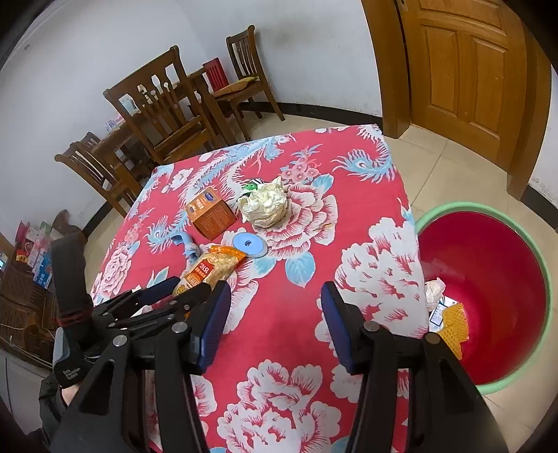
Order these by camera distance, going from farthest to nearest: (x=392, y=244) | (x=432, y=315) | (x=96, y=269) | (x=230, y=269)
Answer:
(x=96, y=269) → (x=432, y=315) → (x=230, y=269) → (x=392, y=244)

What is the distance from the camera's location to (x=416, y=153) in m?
1.00

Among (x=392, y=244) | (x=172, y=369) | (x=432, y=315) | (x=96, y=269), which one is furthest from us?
(x=96, y=269)

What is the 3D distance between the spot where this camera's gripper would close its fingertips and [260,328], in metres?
0.09

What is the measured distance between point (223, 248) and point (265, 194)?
0.08m

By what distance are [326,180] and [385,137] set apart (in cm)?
120.6

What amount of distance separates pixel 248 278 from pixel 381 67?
49.66 inches

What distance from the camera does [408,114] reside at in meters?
1.09

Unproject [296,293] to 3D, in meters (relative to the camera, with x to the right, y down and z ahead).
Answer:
(0.018, 0.061, 0.202)

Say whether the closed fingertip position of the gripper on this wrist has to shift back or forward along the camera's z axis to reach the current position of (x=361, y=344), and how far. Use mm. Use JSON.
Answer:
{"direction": "back", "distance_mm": 59}

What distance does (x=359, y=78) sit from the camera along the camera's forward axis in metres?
1.00

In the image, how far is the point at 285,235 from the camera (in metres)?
0.25

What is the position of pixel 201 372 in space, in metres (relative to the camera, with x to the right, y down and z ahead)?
(-0.028, 0.053, 0.063)

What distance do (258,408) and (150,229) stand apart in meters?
0.35

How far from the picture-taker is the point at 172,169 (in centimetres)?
49.1

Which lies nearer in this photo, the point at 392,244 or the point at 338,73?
the point at 392,244

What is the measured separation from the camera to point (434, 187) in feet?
2.74

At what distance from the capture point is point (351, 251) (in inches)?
8.23

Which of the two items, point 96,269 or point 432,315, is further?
point 96,269

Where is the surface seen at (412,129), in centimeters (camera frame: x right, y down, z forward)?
(92.5, -69.5, 112.9)

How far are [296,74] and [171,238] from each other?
161.4 cm

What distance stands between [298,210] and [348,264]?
98 mm

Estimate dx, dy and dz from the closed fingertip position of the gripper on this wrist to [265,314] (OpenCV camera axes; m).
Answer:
(-0.013, 0.045, 0.069)

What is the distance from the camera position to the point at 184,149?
1046 millimetres

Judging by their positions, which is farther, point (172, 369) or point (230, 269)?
point (230, 269)

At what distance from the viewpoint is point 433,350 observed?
0.06m

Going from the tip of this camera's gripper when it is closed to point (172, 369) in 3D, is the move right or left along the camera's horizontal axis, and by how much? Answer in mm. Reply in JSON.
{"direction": "left", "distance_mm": 35}
